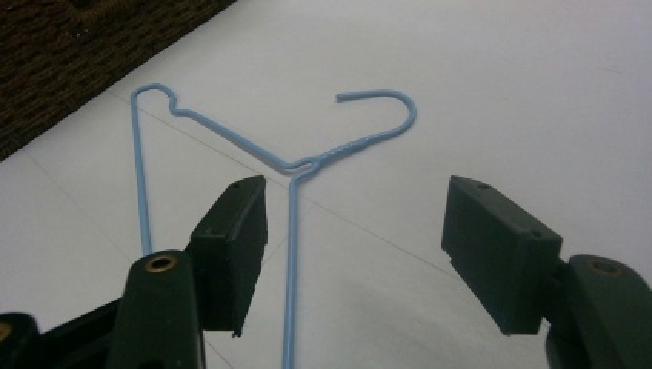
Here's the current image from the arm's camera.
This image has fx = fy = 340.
Q1. Depth to the point at (49, 163), please. Answer in inches. Leave out the unit.
A1. 11.2

Q2. From this vantage point, how far off is the point at (94, 335)? Answer in inches. Leave out the unit.
A2. 2.4

Q3. Which is closest to the camera between the point at (428, 53) and the point at (437, 274)?
A3. point at (437, 274)

Q4. Compute the depth of the point at (425, 319) in camera coordinates. Answer in inches. Leave out the unit.
A4. 5.8

